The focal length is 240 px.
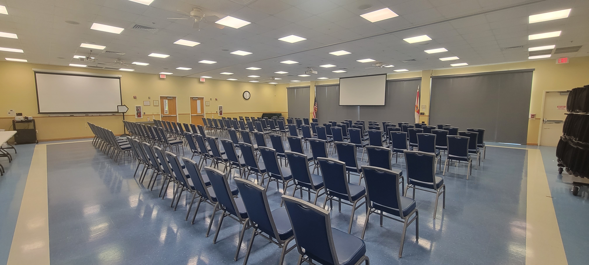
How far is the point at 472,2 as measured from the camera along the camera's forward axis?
423 centimetres

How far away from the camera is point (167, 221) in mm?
3361

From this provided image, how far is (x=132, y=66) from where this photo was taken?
37.0 feet

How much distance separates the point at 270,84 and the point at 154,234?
18337mm

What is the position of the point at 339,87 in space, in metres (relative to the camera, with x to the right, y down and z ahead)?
(3.04, -3.08, 16.45)

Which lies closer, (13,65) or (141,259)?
(141,259)

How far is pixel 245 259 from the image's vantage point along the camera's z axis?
7.67 feet

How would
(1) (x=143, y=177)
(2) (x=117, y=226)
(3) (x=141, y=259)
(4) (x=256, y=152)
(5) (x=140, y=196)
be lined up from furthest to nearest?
(4) (x=256, y=152) → (1) (x=143, y=177) → (5) (x=140, y=196) → (2) (x=117, y=226) → (3) (x=141, y=259)

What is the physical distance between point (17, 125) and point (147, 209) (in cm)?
1126

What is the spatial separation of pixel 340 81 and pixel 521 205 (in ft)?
42.2

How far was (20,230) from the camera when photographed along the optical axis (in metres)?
3.12

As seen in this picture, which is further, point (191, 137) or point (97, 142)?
point (97, 142)

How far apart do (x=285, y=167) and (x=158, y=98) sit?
11.9m

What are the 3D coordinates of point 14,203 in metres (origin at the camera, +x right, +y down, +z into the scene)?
(-4.59, 1.16, 3.96)

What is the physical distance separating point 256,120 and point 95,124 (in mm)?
7974

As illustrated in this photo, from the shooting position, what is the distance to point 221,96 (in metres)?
17.2

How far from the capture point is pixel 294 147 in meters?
5.18

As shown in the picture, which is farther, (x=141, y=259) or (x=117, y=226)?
(x=117, y=226)

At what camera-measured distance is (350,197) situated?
296cm

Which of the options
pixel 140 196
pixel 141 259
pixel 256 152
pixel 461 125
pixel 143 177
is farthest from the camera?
pixel 461 125

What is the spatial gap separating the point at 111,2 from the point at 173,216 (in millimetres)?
3905

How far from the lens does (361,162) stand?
648 centimetres

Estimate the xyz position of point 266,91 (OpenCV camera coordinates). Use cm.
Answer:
(-232, -346, 2030)
